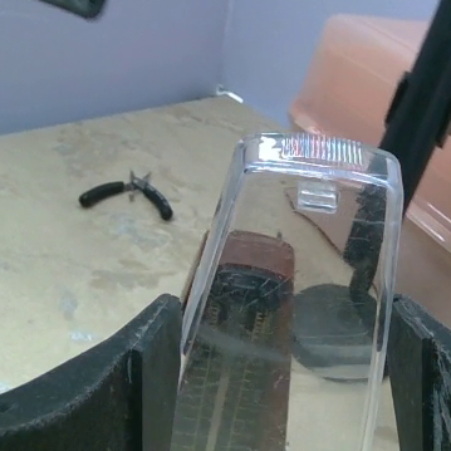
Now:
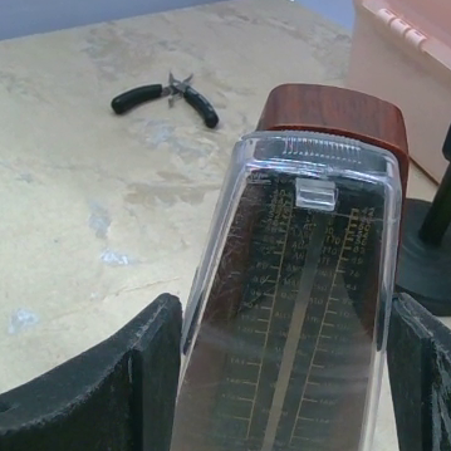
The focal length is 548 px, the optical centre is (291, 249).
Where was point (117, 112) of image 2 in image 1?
[84, 206]
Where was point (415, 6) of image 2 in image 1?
[336, 126]
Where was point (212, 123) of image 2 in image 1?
[167, 216]
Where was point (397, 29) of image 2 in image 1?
hidden
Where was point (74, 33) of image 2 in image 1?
[46, 132]
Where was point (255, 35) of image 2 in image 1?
[207, 135]
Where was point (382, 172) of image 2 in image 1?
moved
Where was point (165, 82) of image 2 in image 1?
[126, 179]
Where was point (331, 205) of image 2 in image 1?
moved
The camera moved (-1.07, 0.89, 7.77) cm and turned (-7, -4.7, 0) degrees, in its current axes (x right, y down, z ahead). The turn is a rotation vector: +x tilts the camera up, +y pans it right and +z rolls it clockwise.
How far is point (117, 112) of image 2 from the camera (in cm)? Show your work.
Match in image 1: (84, 206)
Lens distortion: small
Without the rotation = (84, 206) rotated by (7, 4.7, 0) degrees = (131, 140)
Disparity in y = 140 - 112 = 28 px
Pixels from centre = 140 - 249 = -109 px
Depth = (focal length * move down - pixels from centre * move ahead) / disparity = (548 * 0.89 - (-109) * 7.77) / 28 = (487.72 - (-846.93)) / 28 = 1334.65 / 28 = 47.7 cm
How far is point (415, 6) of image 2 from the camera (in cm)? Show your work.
Match in image 1: (336, 126)
Lens distortion: small
Without the rotation = (336, 126) rotated by (7, 4.7, 0) degrees = (384, 52)
Disparity in y = 52 - 6 = 46 px
Pixels from centre = 52 - 249 = -197 px
Depth = (focal length * move down - pixels from centre * move ahead) / disparity = (548 * 0.89 - (-197) * 7.77) / 46 = (487.72 - (-1530.69)) / 46 = 2018.41 / 46 = 43.9 cm
